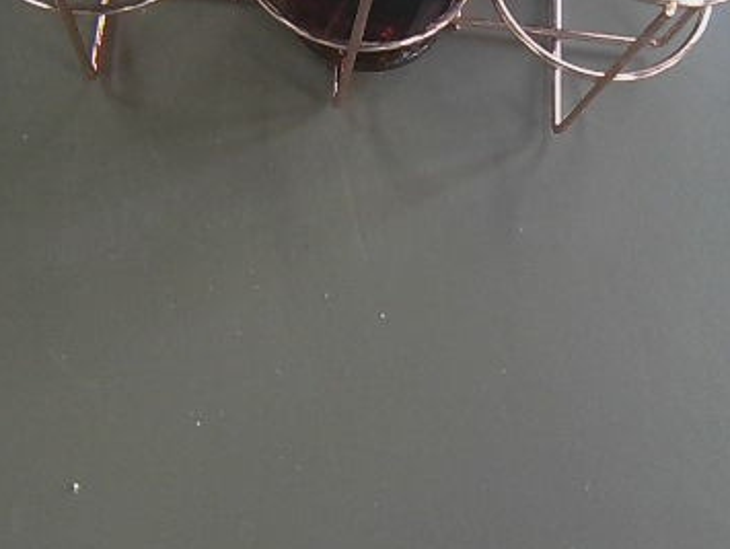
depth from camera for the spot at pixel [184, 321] 13.7 inches
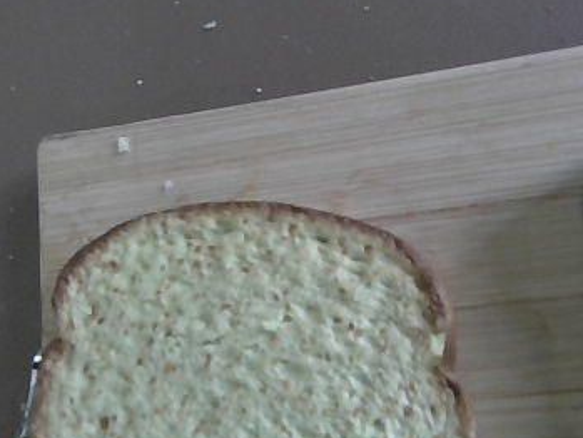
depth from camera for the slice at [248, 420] 7.2 inches
